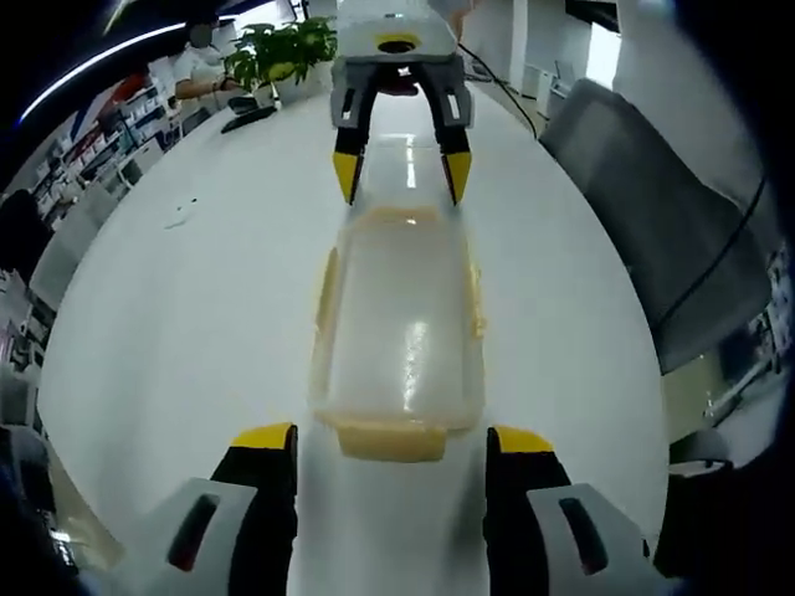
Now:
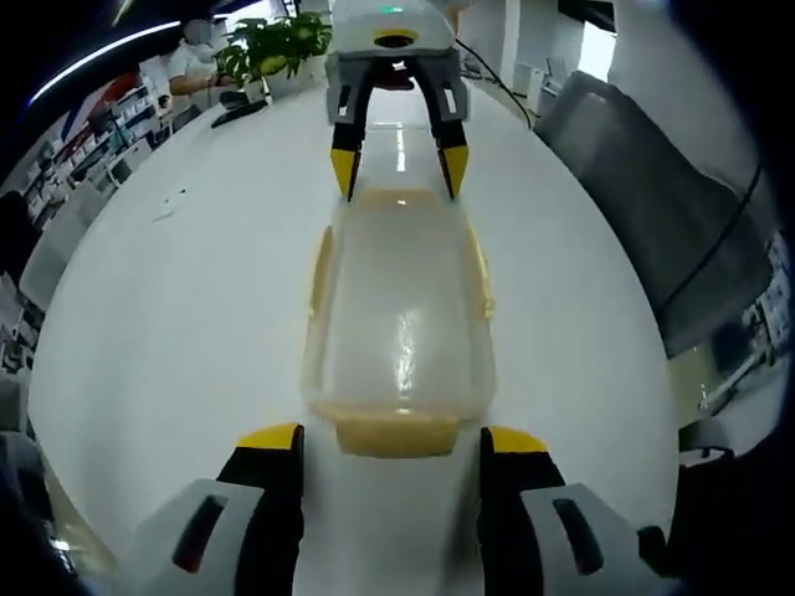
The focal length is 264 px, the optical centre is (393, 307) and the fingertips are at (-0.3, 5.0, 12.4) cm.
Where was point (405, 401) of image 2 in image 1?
[401, 411]
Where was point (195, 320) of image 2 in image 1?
[207, 328]
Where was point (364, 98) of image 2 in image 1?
[368, 103]
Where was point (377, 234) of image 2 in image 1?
[383, 251]
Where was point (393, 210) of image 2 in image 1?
[401, 227]
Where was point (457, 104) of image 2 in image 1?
[461, 110]
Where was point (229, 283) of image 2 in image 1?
[240, 294]
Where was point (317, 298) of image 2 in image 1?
[323, 316]
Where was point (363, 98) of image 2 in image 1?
[367, 103]
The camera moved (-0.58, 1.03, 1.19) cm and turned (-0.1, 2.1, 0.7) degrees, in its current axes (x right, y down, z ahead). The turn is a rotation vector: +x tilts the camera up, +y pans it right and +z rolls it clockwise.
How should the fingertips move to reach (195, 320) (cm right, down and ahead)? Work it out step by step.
In image 1: (207, 328)
Lens distortion: too large to triangulate
Depth by eye ≈ 17.1 cm
Right of the camera ≈ -16.3 cm
Down from the camera ≈ 1.1 cm
From the fingertips = (right, down, depth) - fingertips = (-16.3, 1.1, 17.1) - (-0.3, 5.0, 12.4) = (-16.0, -3.9, 4.7) cm
Would closing now pinch that exact spot? no
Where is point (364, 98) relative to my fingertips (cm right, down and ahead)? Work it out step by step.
In image 1: (368, 103)
Lens distortion: too large to triangulate
Depth by eye ≈ 15.3 cm
Right of the camera ≈ -2.2 cm
Down from the camera ≈ -16.0 cm
From the fingertips = (right, down, depth) - fingertips = (-2.2, -16.0, 15.3) - (-0.3, 5.0, 12.4) = (-1.9, -21.0, 2.9) cm
Would closing now pinch that exact spot? no
